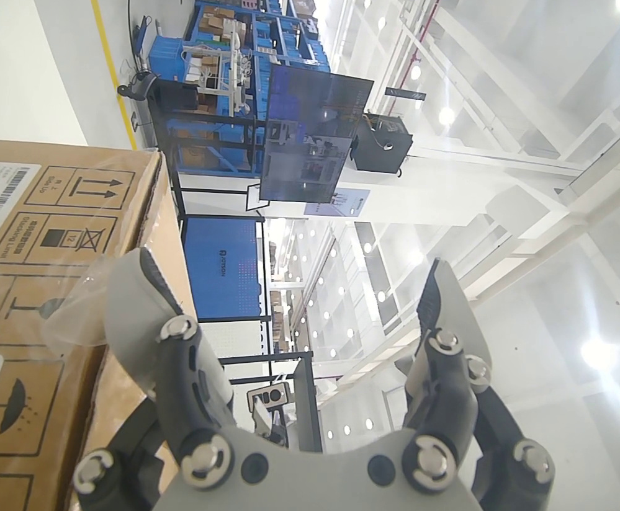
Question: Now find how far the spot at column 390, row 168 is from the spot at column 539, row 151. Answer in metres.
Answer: 5.815

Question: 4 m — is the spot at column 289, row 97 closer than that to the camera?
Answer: Yes

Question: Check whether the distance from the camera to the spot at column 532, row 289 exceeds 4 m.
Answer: Yes

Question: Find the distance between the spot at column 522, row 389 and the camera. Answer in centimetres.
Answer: 729.7

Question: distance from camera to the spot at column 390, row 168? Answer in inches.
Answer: 165.5

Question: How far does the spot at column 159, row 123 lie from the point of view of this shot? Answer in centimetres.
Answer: 252.3

